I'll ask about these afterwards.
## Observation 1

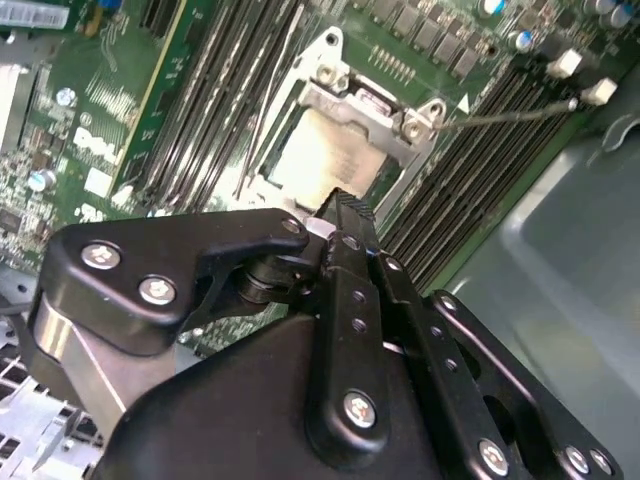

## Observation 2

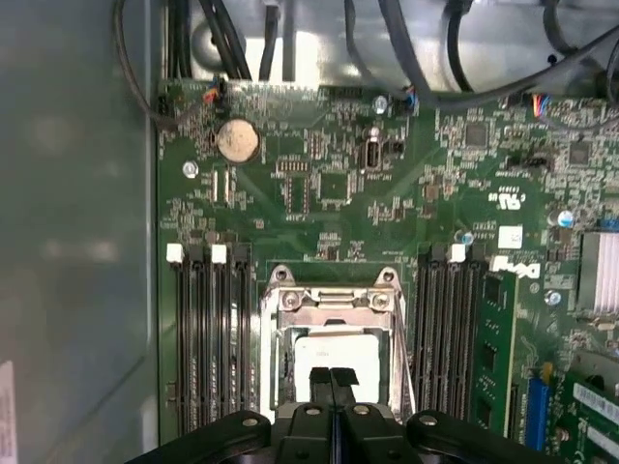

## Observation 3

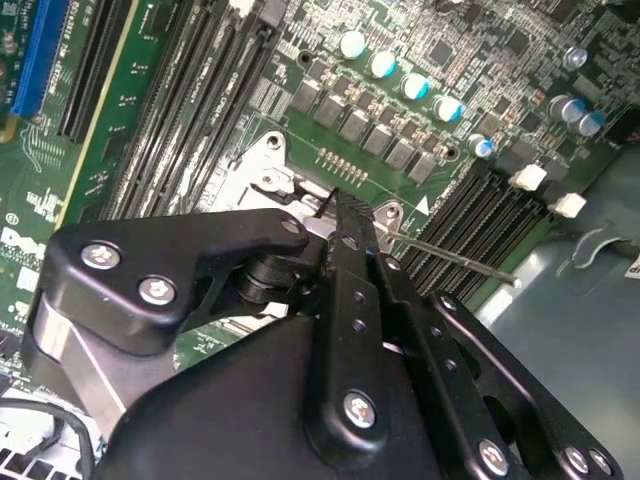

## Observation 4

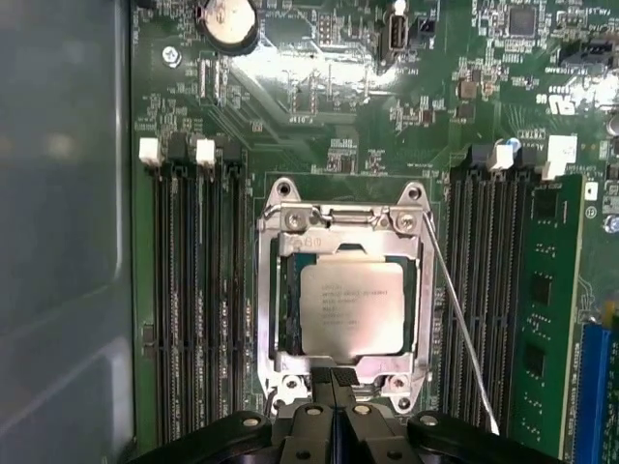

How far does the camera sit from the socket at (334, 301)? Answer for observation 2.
19.8 centimeters
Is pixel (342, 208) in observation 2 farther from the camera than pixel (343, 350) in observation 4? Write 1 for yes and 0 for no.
1
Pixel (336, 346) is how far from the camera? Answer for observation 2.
19.7 centimeters
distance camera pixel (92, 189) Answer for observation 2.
13.3 centimeters
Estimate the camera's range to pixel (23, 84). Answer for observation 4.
9.6 centimeters
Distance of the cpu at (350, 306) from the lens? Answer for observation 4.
16.1 centimeters
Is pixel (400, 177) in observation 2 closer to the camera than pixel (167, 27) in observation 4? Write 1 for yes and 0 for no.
0
